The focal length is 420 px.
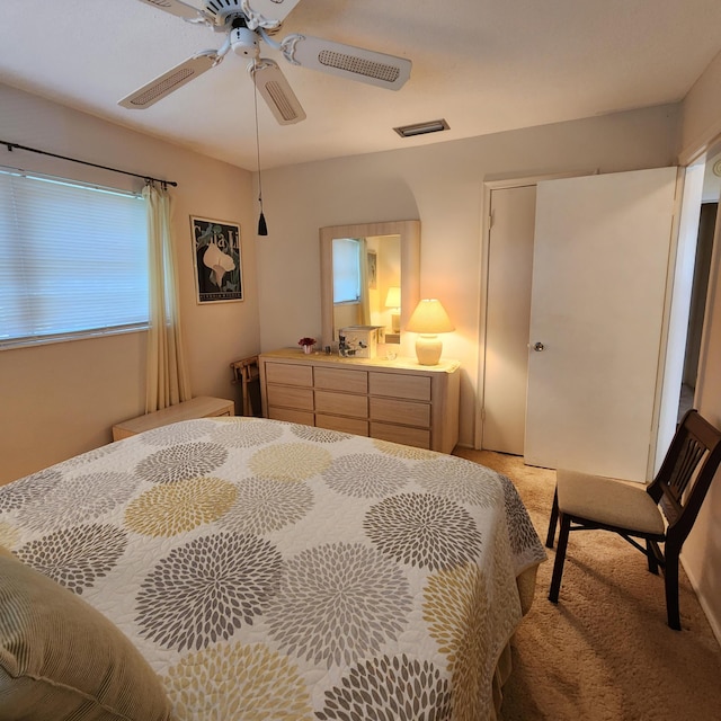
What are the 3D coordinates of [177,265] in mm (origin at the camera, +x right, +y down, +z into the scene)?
(-1398, -727, 3203)

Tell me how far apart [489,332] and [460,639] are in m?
2.58

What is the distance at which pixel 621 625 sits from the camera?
169cm

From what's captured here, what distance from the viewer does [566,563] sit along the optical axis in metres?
2.06

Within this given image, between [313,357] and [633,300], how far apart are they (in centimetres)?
231

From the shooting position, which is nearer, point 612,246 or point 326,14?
point 326,14

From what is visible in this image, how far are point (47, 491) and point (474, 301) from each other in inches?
110

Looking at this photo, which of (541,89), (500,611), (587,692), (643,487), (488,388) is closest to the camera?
(500,611)

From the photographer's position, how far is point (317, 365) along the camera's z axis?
3389mm

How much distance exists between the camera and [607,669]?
1505 mm

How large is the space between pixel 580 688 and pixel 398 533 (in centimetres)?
94

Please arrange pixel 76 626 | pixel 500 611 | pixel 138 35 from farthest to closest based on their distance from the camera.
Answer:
1. pixel 138 35
2. pixel 500 611
3. pixel 76 626

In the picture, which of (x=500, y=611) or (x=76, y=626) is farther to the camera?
(x=500, y=611)

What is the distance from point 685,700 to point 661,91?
2865 millimetres

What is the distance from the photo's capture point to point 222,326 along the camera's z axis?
3662 millimetres

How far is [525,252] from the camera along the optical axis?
118 inches

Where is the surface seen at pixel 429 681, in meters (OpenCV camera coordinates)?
(0.13, 0.60, 0.79)

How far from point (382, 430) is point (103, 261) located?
223 centimetres

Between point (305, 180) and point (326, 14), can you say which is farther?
point (305, 180)

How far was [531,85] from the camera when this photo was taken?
2256 millimetres

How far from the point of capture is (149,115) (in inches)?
102

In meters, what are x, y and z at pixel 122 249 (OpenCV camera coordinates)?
(-1.59, -0.74, 2.80)

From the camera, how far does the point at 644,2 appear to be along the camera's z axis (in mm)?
1613
